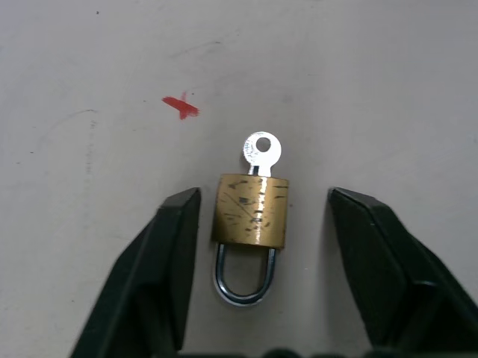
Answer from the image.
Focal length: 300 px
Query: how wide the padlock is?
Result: 2.3 cm
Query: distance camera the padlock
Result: 9.4 cm
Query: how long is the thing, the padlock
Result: 5.9 cm
